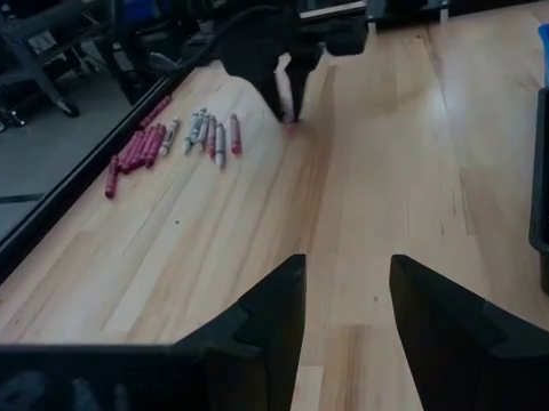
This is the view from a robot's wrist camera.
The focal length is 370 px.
[request] From the camera's view, does putting your hand on the left side of the reddish crayon seen at column 236, row 143 and pushing move the reddish crayon seen at column 236, row 143 toward the red crayon seen at column 111, row 180?
[reply] No
[request] Which side of the photo is the red crayon seen at column 111, row 180 on, left or right?
[reply] Left
